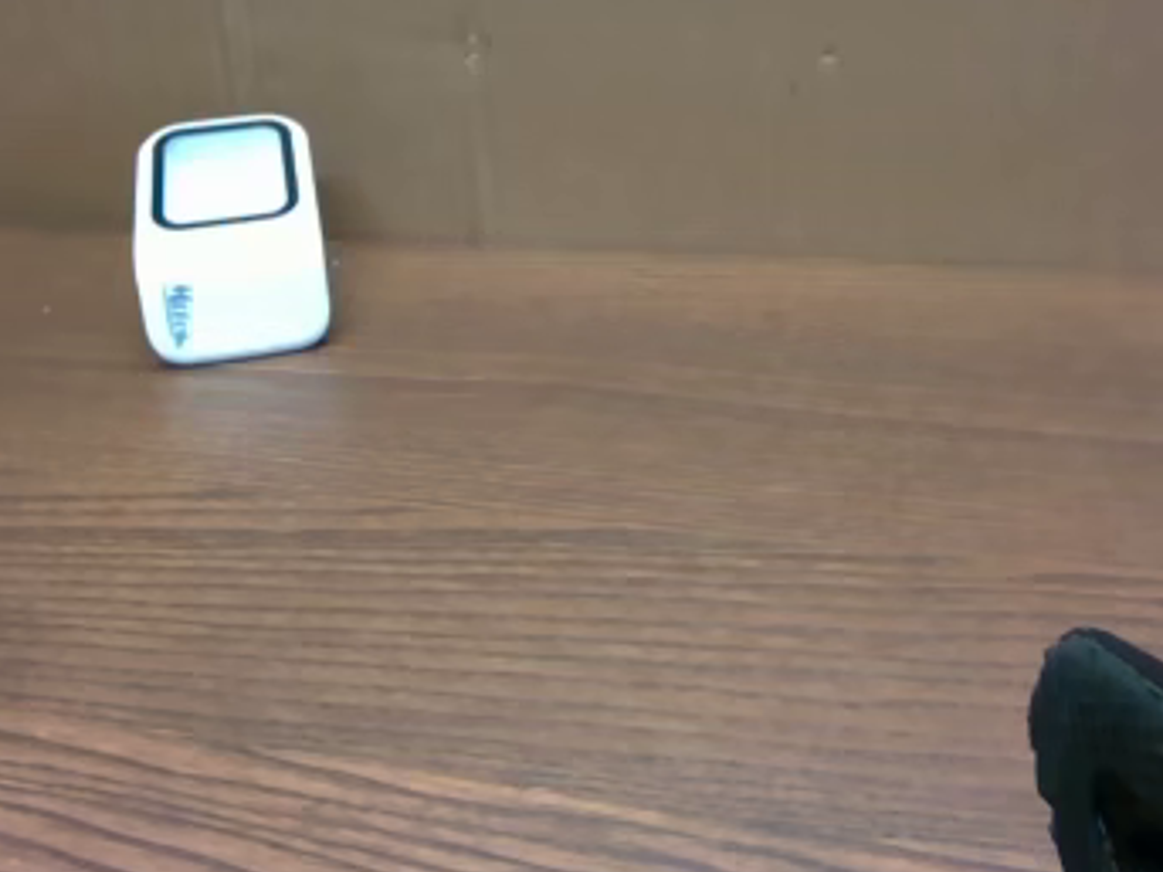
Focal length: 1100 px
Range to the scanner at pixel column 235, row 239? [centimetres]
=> 52.8 cm.
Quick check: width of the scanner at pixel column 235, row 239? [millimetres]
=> 90 mm.
